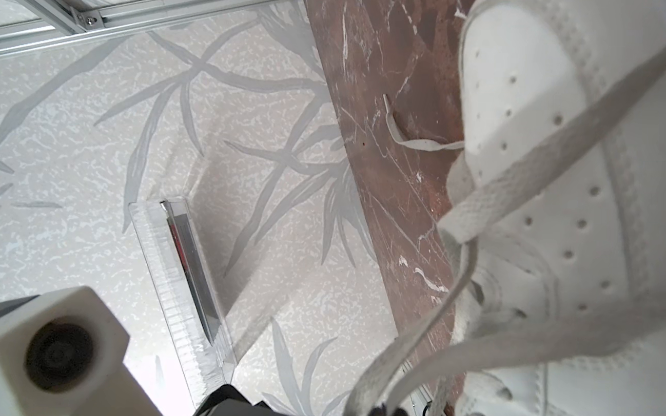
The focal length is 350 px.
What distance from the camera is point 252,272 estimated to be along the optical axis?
75.3cm

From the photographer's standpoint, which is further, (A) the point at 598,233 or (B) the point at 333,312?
(B) the point at 333,312

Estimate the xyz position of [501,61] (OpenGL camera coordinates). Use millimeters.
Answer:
(44, 35, -86)

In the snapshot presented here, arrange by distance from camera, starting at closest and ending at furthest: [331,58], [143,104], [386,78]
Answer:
[386,78] < [331,58] < [143,104]

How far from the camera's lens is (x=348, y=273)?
770 mm

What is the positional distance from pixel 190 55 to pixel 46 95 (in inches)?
9.84

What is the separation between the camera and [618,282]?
2.65 inches

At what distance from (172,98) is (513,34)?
2.448 feet

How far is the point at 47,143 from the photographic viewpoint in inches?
28.06

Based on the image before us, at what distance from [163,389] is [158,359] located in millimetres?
59

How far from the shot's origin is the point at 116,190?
725 millimetres

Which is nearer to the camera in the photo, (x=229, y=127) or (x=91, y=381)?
(x=91, y=381)

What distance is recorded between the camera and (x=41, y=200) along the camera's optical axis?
0.715m

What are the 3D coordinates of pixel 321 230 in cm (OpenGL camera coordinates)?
(-2.1, -4.7, -76.1)

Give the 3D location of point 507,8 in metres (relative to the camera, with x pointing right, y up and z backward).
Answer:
(0.044, 0.047, -0.084)

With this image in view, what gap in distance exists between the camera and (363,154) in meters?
0.545

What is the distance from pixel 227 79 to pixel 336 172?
0.883 ft

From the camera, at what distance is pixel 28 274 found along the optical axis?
0.720m

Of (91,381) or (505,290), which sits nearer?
(505,290)

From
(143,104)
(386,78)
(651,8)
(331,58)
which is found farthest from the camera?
(143,104)

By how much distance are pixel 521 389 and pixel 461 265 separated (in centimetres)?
3.5

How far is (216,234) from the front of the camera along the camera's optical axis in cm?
74.4

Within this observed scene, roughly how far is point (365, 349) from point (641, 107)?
2.585 feet
